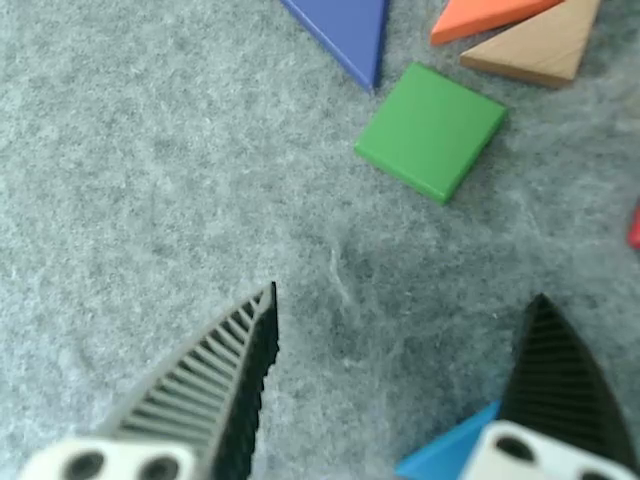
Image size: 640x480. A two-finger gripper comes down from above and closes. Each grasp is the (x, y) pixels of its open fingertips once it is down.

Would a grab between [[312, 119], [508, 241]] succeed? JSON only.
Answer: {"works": true}

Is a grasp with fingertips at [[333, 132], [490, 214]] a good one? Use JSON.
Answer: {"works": true}

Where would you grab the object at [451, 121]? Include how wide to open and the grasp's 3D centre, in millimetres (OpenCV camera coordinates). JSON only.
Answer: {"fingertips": [[309, 121], [546, 201]], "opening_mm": 83, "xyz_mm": [33, -27, 150]}

